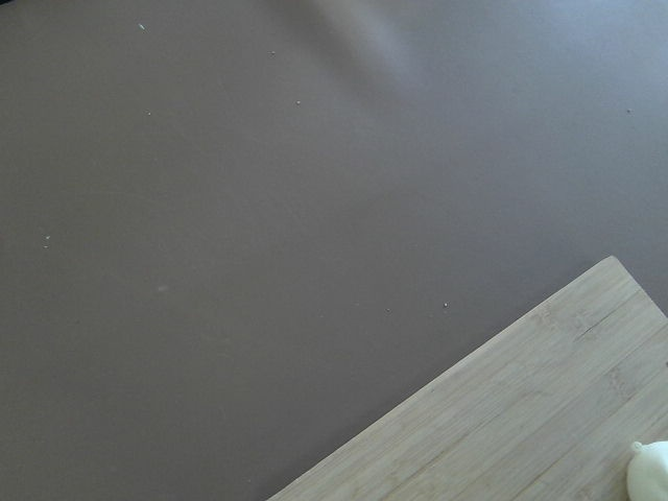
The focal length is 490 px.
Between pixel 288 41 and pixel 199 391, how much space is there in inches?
12.42

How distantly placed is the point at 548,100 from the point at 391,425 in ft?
1.088

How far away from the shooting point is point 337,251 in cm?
37.8

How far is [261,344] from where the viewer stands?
1.134 ft

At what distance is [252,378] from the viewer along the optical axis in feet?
1.105

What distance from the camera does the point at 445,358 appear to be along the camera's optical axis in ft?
1.170

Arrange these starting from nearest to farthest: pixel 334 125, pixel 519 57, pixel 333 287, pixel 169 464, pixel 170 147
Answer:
1. pixel 169 464
2. pixel 333 287
3. pixel 170 147
4. pixel 334 125
5. pixel 519 57

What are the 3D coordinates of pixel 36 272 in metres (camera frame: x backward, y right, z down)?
(-0.345, -0.213, 0.014)

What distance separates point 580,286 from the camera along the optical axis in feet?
1.242

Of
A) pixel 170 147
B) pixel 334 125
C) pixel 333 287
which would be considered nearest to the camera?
pixel 333 287

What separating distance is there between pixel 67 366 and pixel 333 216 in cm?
21.7

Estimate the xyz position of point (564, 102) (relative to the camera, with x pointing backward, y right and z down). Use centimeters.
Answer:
(-45.6, 21.6, -14.2)

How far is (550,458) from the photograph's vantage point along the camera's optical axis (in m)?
0.329

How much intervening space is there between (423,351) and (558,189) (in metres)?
0.193

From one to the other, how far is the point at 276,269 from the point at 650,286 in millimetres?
305

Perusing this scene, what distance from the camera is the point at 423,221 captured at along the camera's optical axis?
0.395 meters

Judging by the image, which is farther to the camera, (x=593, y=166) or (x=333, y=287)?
(x=593, y=166)

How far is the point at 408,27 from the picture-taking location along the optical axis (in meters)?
0.468

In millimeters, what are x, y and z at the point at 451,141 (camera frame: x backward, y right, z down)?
(-427, 103, -98)

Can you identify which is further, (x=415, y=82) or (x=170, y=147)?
(x=415, y=82)

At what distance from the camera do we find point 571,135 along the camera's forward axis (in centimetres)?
44.4

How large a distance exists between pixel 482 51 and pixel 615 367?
1.007 ft

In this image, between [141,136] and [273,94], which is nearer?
[141,136]
